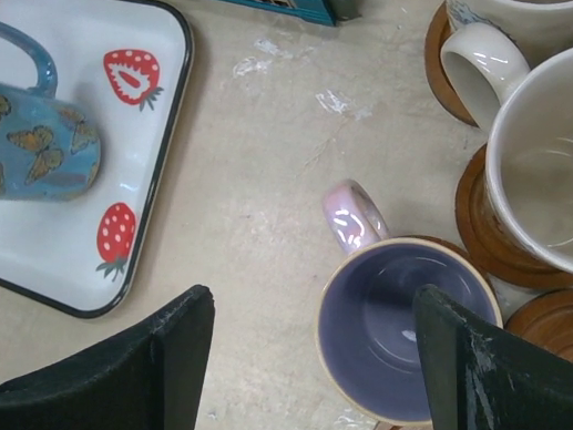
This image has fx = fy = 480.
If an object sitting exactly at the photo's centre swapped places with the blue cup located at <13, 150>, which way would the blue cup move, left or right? right
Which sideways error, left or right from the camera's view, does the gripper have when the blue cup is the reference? right
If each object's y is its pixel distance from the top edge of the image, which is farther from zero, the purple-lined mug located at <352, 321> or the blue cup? the purple-lined mug
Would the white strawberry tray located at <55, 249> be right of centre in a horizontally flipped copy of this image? yes
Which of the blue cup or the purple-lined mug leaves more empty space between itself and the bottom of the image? the blue cup
